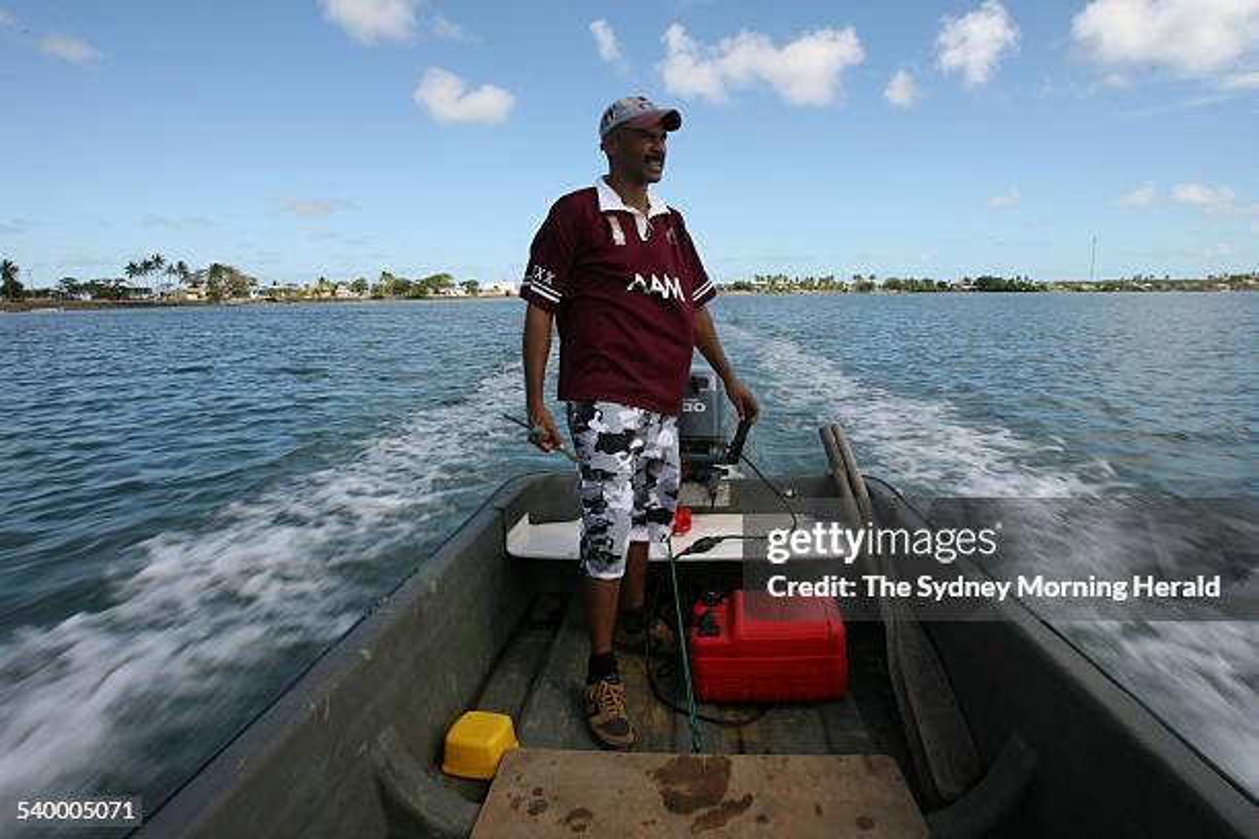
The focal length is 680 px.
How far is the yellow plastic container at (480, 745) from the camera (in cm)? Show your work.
Edges: (443, 745), (518, 745)
True size ≈ 23.0 cm
Size in pixels = 518 - 443 = 75 px
Distance = focal length · true size / size in pixels = 680 · 23.0 / 75 = 208.5 cm
